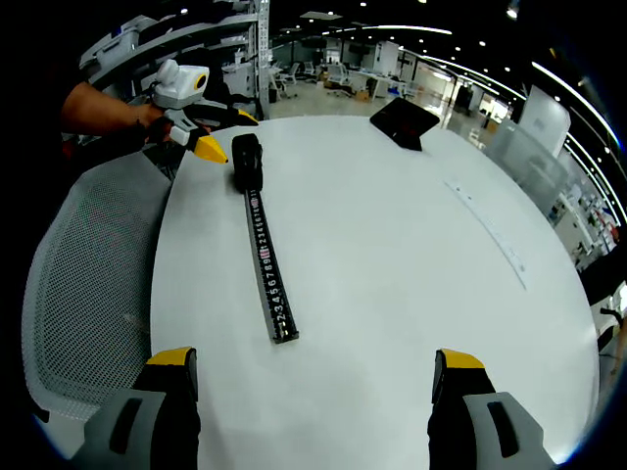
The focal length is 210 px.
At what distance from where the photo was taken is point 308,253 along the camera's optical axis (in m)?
0.255

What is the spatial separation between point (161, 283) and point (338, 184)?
313 mm

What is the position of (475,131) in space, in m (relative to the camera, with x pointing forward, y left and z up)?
(2.749, -3.202, 2.352)

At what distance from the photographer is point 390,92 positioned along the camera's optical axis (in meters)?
3.250

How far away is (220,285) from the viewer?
220 millimetres

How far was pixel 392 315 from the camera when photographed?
8.28 inches

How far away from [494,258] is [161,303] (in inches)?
20.17

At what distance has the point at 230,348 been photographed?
0.179 meters

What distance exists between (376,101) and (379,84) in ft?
1.284

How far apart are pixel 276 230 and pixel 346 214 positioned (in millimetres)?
103

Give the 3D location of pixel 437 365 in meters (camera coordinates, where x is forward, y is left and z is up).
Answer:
(0.089, -0.068, -0.066)

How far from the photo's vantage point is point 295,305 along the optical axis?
21.2cm

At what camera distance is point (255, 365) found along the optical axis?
0.171 metres

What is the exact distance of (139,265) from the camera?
0.226 metres

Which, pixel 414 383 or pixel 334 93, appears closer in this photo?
pixel 414 383

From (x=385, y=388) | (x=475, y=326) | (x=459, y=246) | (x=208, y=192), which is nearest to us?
(x=385, y=388)

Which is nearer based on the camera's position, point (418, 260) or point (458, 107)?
point (418, 260)
